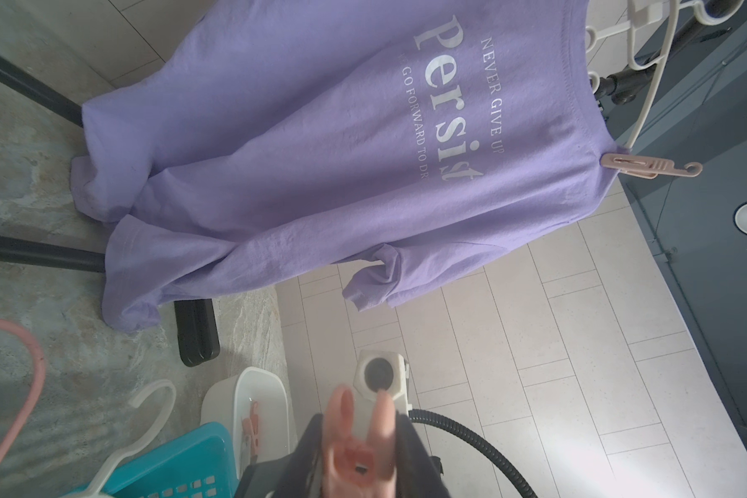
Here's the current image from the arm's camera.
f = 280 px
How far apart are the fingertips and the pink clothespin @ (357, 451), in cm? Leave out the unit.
1.5
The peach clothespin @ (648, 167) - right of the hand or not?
yes
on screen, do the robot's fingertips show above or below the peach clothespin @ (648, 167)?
below
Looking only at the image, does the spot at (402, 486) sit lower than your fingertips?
yes
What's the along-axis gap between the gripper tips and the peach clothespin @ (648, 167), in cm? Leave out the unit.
26.2
